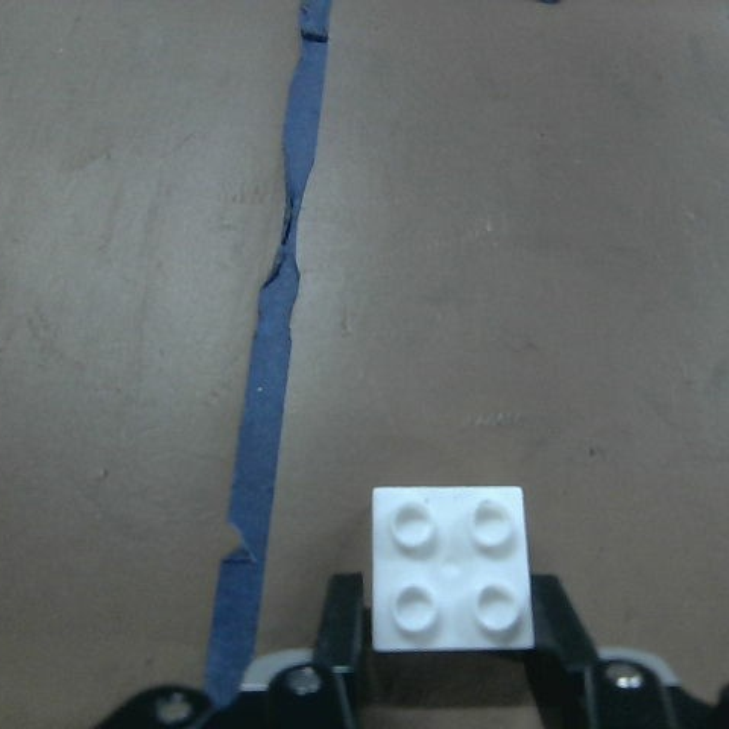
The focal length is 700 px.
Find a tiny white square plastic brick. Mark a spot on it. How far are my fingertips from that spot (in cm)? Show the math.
Where the fingertips would meet: pixel (447, 623), depth ≈ 16.0 cm
Tiny white square plastic brick: pixel (453, 591), depth ≈ 13.7 cm
Ahead = object depth − fingertip depth = 13.7 − 16.0 = -2.3 cm
Right of the fingertips ≈ 0.0 cm
Down from the fingertips ≈ -1.5 cm
Distance = √(ahead² + right² + down²) = √((-2.3)² + 0.0² + (-1.5)²) = 2.7 cm
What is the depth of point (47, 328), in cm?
17.9
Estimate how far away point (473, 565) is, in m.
0.139
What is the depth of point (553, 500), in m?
0.166
